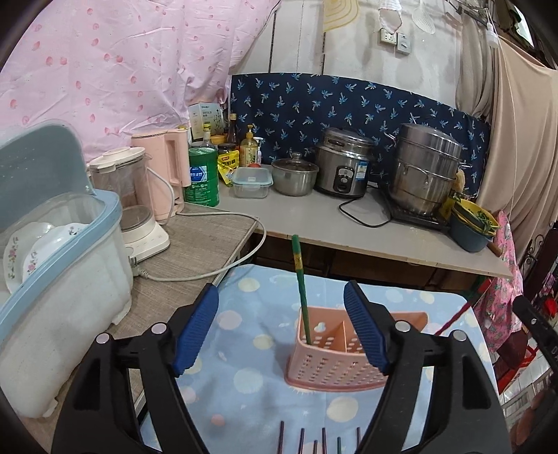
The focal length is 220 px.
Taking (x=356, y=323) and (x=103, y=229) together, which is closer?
(x=356, y=323)

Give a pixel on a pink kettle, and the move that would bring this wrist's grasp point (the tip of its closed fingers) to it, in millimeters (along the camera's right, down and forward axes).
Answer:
(167, 168), offset (-290, -186, 358)

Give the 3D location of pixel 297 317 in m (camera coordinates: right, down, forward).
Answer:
(0.035, 0.180, 0.399)

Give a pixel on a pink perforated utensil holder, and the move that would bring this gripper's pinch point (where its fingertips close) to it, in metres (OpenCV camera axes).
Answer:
(335, 360), offset (0.064, 0.119, 0.076)

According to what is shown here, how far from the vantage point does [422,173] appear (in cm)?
60.8

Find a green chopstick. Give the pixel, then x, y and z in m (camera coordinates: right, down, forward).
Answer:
[301, 290], at (0.025, 0.074, 0.242)

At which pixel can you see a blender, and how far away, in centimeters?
(133, 196), 39.8 centimeters

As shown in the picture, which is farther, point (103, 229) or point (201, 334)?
point (103, 229)

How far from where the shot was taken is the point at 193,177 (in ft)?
1.962

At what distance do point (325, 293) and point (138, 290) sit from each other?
389mm

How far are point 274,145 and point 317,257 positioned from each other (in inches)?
26.69

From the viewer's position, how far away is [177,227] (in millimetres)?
519

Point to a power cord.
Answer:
(212, 274)

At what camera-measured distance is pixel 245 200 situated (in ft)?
2.475

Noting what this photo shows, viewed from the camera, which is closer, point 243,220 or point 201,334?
point 201,334

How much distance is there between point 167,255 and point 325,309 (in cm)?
35.5

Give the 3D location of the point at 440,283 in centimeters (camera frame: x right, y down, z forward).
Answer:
(67.0, 23.4, 68.5)

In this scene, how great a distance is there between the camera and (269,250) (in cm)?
66.3

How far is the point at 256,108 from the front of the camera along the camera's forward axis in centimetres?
99.8

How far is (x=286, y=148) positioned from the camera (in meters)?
1.100

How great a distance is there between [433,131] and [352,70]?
596mm

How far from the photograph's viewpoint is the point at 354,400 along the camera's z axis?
0.245m

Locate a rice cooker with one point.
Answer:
[344, 164]
